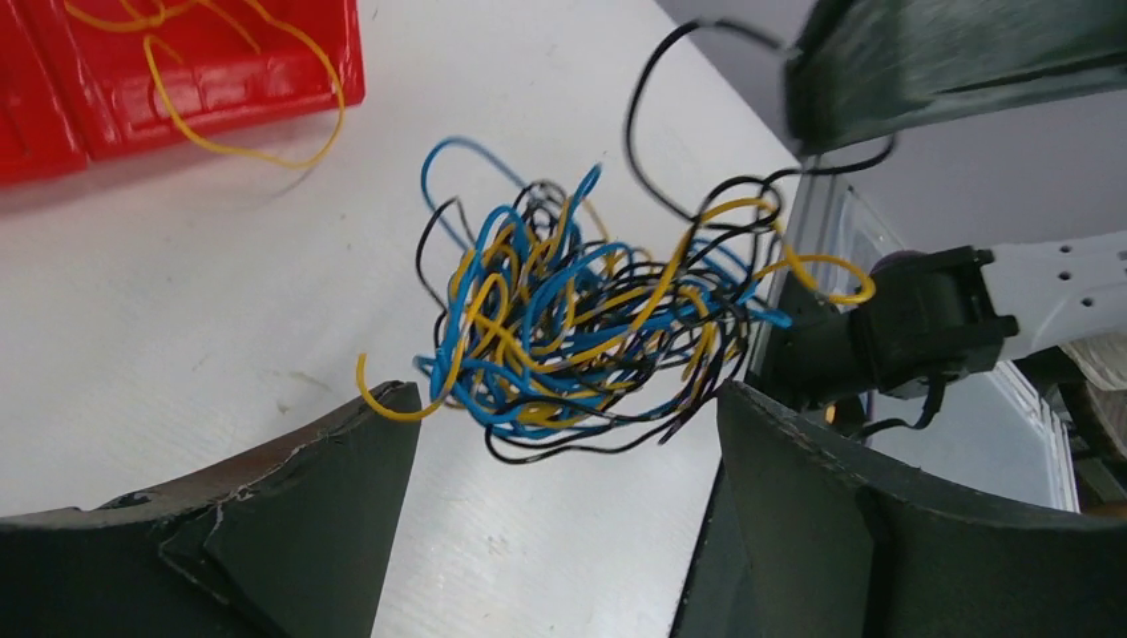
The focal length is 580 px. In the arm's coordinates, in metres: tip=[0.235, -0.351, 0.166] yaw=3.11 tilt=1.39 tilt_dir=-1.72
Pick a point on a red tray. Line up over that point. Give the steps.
Red tray: pixel (237, 87)
Going straight down, the gripper lands at: (565, 396)
Error right in the picture ≈ -0.101 m
Error up in the picture ≈ 0.144 m
Picture right, in the arm's axes = (cos(yaw), sin(yaw)) = (cos(3.11), sin(3.11)) = (-1.000, 0.032)
Picture up, in the arm's axes = (-sin(yaw), cos(yaw)) = (-0.032, -1.000)
Move = error right × picture right + error up × picture up = -0.101 × (-1.000, 0.032) + 0.144 × (-0.032, -1.000) = (0.096, -0.147) m
Target = tip + move = (0.235, -0.351) + (0.096, -0.147) = (0.331, -0.498) m
Distance to move = √(0.096² + (-0.147)²) = 0.176 m
Lined up before the move (within 0.02 m)? 0.176 ≥ 0.02, so no
